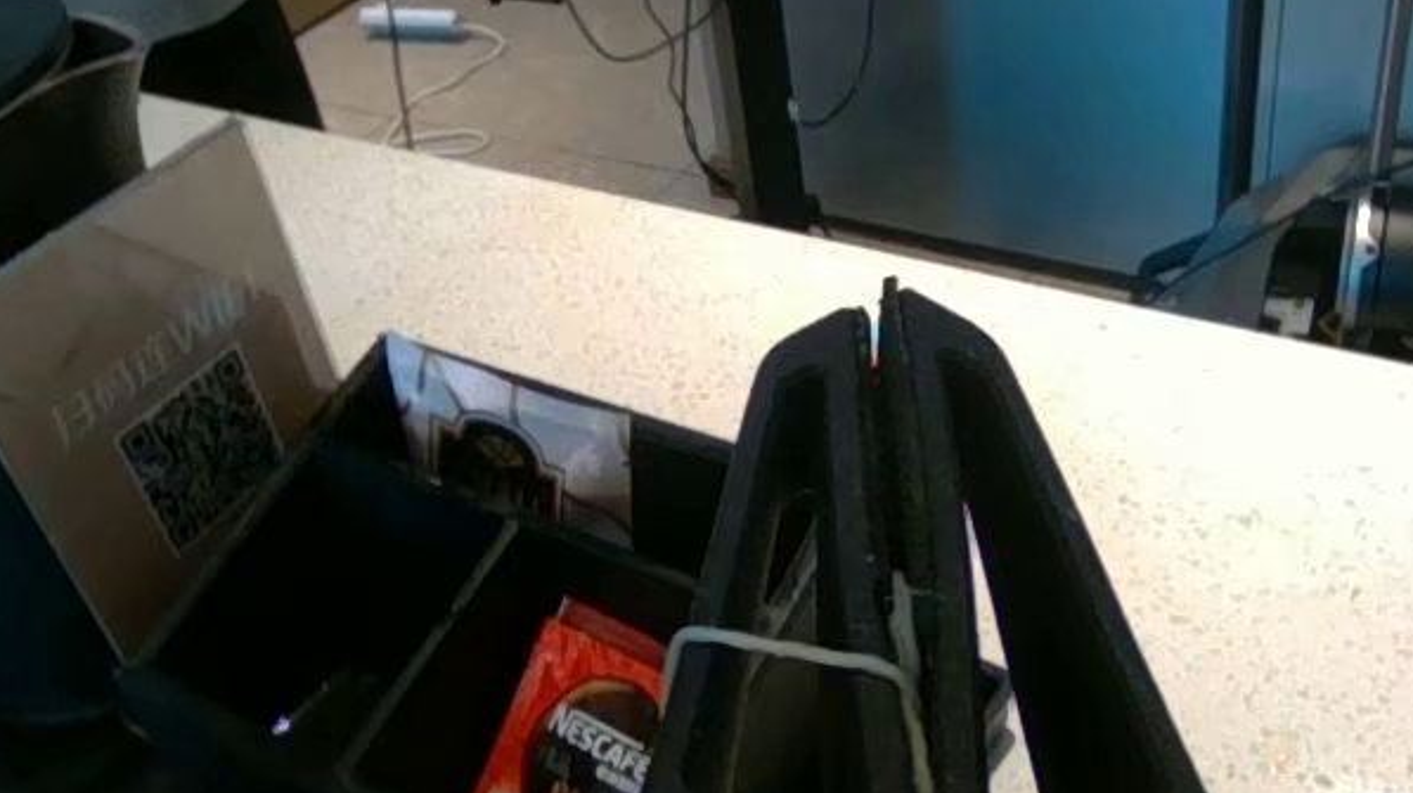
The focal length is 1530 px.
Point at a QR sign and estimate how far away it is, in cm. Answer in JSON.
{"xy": [207, 450], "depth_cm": 43.9}
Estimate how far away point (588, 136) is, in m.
2.364
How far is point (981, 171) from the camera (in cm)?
183.0
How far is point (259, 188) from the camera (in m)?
0.427
